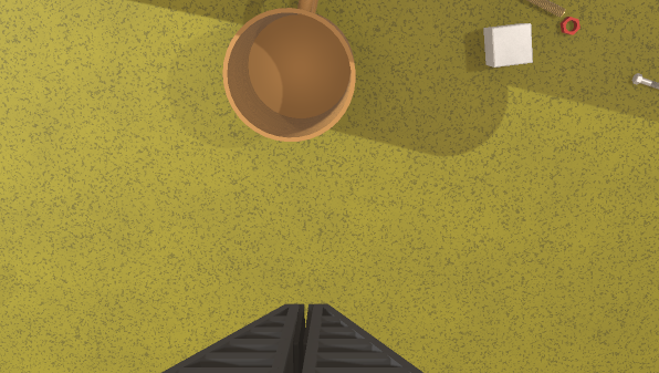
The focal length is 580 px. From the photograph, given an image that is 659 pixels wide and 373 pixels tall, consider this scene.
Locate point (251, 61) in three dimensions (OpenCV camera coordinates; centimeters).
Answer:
(-6.3, -10.2, 47.1)

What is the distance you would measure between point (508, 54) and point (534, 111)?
0.216 ft

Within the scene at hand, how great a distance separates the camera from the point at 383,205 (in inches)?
19.89

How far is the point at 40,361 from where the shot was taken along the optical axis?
21.97 inches

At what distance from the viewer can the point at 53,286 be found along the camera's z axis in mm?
536

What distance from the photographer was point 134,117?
0.491 m

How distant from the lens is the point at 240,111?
40.0 cm

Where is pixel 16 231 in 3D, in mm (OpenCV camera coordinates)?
(-277, 40, 523)

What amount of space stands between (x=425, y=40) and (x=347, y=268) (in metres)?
0.210

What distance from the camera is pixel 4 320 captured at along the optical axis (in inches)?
21.55

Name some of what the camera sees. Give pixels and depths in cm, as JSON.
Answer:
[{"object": "nut", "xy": [575, 26], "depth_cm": 45.5}, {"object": "mug", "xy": [291, 69], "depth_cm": 47.2}, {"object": "block", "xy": [508, 44], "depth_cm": 43.6}]

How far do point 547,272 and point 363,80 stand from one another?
240 mm

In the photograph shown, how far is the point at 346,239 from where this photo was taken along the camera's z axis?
515 mm

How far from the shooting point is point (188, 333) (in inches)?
21.47
